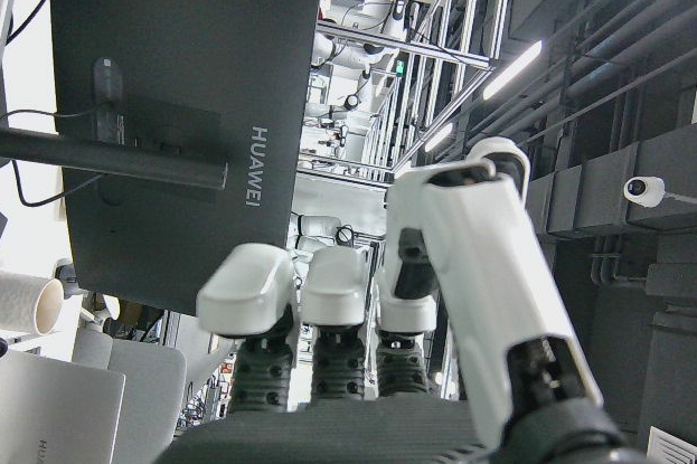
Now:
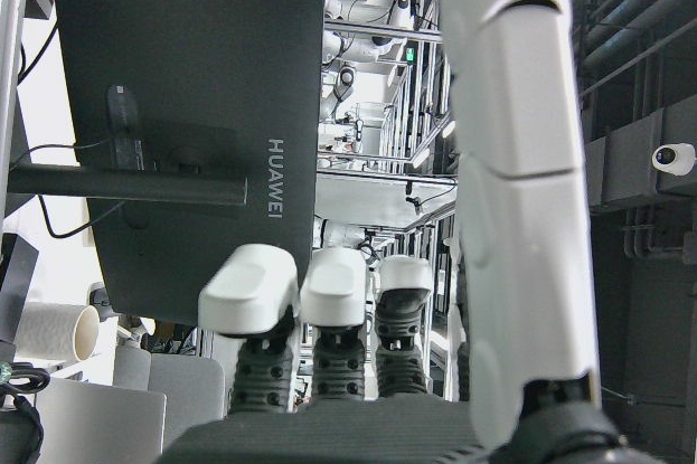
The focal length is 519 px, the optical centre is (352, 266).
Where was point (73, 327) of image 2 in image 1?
[35, 299]
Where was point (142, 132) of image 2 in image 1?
[126, 107]
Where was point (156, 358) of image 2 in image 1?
[118, 343]
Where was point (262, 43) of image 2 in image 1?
[254, 31]
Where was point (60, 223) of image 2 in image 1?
[33, 190]
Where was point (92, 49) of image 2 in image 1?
[82, 20]
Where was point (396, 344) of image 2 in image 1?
moved
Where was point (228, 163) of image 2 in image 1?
[210, 147]
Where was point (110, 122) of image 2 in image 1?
[93, 94]
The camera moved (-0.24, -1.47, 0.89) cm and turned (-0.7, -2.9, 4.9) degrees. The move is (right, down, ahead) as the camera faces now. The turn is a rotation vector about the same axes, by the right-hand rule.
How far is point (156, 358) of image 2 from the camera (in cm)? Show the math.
Match in image 1: (118, 343)
Lens distortion: small
Corrected for the turn = (118, 343) rotated by (0.7, 2.9, -4.9) degrees = (156, 353)
Disparity in y = 353 − 358 = -5 px, too small to triangulate
Depth by eye ≈ 176.8 cm
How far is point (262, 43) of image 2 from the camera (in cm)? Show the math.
Match in image 1: (254, 31)
Lens distortion: small
Corrected for the turn = (254, 31) rotated by (0.7, 2.9, -4.9) degrees = (261, 34)
Disparity in y = 34 − 43 = -9 px, too small to triangulate
Depth by eye ≈ 59.0 cm
